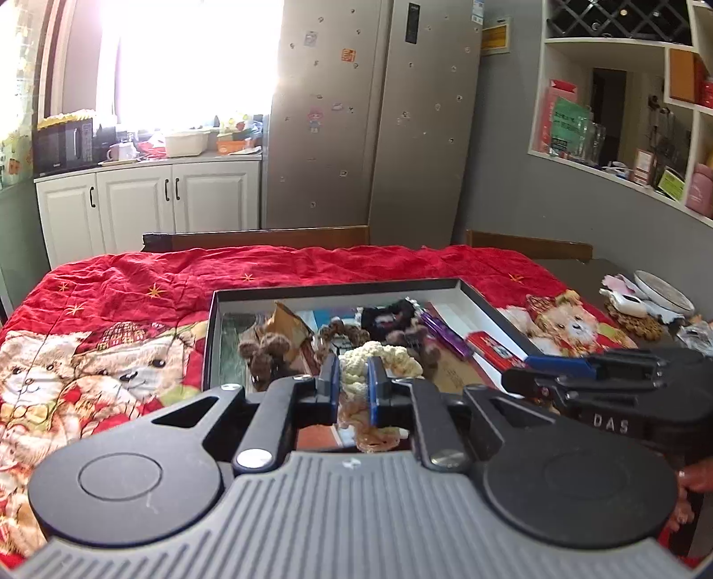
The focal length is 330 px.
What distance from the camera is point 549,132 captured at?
1.044 meters

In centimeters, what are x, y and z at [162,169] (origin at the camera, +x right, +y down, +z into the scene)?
(-95.6, -57.2, 139.4)

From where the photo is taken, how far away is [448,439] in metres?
0.066

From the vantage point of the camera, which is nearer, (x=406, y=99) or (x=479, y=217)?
(x=406, y=99)

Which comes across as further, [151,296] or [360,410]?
[151,296]

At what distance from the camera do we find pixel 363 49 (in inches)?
43.17

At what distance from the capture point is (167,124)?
1612mm

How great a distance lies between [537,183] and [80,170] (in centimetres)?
217.1

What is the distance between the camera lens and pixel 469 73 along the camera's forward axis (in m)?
1.256

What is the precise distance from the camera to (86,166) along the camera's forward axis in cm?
123.6

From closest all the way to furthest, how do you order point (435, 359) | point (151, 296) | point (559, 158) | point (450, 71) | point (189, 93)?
1. point (435, 359)
2. point (151, 296)
3. point (559, 158)
4. point (450, 71)
5. point (189, 93)

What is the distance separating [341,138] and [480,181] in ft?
2.312

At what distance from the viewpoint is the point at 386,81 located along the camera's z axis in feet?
3.896

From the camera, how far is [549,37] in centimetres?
91.5

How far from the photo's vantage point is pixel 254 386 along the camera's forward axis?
26.3 centimetres

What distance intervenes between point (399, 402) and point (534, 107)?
4.792 ft

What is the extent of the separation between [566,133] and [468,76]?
0.554 meters

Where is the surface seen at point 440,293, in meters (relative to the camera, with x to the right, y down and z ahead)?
(0.118, 0.014, 0.441)

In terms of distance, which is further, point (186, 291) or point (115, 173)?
point (115, 173)

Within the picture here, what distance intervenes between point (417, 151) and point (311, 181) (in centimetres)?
49.0

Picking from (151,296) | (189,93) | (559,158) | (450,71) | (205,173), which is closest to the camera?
(151,296)

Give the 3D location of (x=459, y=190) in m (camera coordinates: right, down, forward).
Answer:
(0.521, -0.453, 1.526)

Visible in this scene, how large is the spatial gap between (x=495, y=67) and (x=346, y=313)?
152.8 cm
